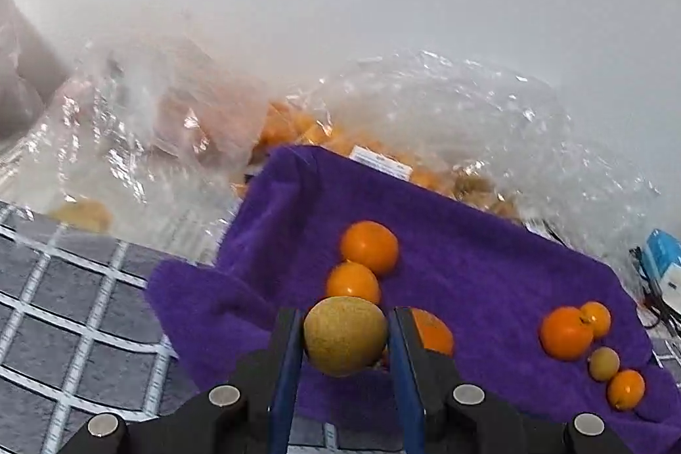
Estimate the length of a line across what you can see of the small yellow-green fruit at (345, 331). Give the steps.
Actual span ≈ 2.4 cm
Endpoints: (345, 296), (345, 376)
Span in pixels = 376 - 296 = 80 px
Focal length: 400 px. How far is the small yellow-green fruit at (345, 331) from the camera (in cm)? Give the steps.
Distance = focal length * actual span / span in pixels = 400 * 2.4 / 80 = 12.0 cm
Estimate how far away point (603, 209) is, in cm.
42.9
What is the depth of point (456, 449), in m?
0.068
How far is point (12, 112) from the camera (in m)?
0.337
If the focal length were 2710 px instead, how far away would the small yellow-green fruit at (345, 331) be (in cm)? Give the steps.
Distance = focal length * actual span / span in pixels = 2710 * 2.4 / 80 = 81.3 cm
